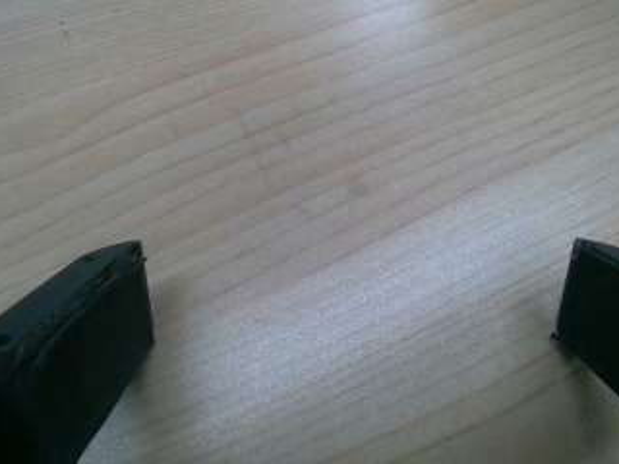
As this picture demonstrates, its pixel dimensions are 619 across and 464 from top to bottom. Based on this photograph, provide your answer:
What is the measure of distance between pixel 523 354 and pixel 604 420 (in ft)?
0.07

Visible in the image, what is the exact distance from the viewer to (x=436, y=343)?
0.10 meters

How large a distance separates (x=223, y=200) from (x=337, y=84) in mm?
52

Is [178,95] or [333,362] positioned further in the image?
[178,95]

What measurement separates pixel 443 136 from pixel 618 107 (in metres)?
0.06

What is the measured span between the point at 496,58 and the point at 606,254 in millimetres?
87

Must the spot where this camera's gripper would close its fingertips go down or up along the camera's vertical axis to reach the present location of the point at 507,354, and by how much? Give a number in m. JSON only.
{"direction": "down", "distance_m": 0.020}

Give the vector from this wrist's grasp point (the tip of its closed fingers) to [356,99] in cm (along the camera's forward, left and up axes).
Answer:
(1.5, -0.5, 4.8)

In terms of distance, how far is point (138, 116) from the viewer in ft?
0.41

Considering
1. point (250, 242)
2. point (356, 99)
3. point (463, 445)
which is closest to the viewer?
point (463, 445)

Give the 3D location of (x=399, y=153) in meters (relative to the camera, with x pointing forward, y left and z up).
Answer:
(0.119, -0.026, 0.022)

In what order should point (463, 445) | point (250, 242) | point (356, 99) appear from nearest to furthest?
point (463, 445), point (250, 242), point (356, 99)

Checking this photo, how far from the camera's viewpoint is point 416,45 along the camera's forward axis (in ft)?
0.45

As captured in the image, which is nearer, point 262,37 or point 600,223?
point 600,223

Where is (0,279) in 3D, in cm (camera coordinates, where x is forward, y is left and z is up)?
(10.5, 7.8, -1.2)

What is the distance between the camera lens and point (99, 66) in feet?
0.45

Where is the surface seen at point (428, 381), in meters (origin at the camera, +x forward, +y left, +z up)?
(0.093, -0.026, -0.033)

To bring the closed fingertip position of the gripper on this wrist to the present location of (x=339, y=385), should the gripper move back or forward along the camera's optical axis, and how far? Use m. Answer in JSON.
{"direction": "back", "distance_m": 0.021}

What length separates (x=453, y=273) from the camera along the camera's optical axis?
0.340 feet

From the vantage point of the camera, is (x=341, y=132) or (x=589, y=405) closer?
(x=589, y=405)

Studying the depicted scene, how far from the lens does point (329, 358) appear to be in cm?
9.5

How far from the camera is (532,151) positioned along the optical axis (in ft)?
0.39

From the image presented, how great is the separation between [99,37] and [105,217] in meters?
0.07

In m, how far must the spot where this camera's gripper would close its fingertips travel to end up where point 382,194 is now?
0.02

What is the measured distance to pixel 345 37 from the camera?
140 millimetres

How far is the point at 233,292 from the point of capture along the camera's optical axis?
0.10m

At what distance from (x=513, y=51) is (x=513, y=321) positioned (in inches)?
3.60
